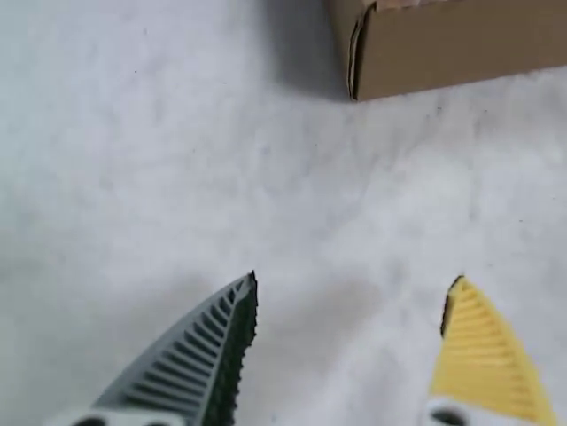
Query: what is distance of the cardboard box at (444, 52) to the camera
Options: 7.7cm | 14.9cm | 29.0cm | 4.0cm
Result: 14.9cm
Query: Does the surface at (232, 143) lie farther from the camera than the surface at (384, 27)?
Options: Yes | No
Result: Yes
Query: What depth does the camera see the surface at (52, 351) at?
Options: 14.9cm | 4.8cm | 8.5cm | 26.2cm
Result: 14.9cm
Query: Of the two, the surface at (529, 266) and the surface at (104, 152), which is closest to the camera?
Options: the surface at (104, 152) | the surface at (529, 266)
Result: the surface at (529, 266)
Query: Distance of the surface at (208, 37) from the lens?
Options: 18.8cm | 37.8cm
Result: 18.8cm
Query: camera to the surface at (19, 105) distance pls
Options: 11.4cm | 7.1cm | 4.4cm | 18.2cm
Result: 18.2cm
